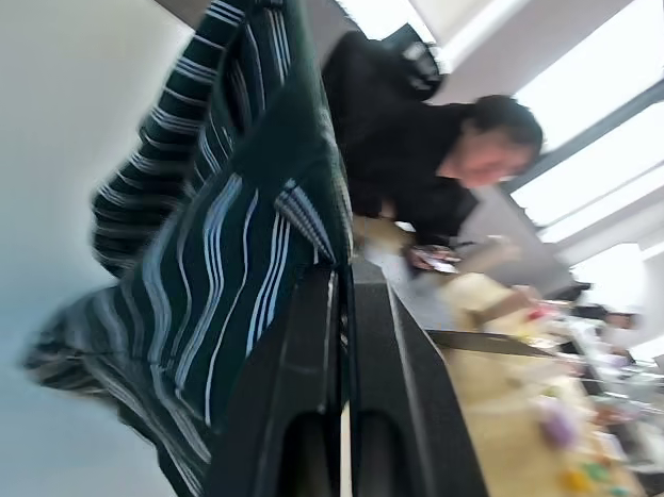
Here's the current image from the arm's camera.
1. Could you tell me how far apart the surface at (259, 275) and the surface at (262, 347) really are?
A: 53 mm
B: 30 mm
C: 92 mm
D: 161 mm
A: 53 mm
2. Range to the surface at (286, 178)?
A: 55 mm
B: 105 mm
B: 105 mm
3. Camera-to-surface at (194, 44) range?
A: 77 mm
B: 134 mm
B: 134 mm
